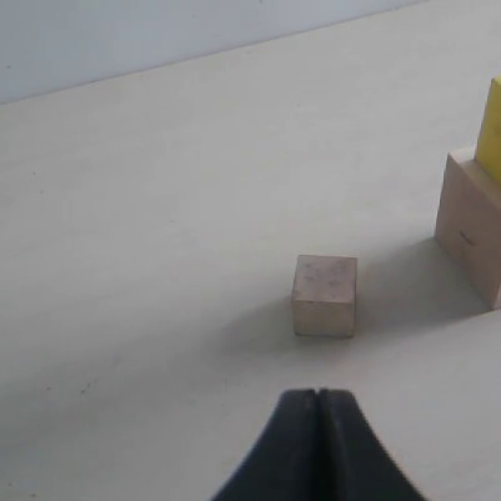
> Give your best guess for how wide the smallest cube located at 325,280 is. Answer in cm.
3.9
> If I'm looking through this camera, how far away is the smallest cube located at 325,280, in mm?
394
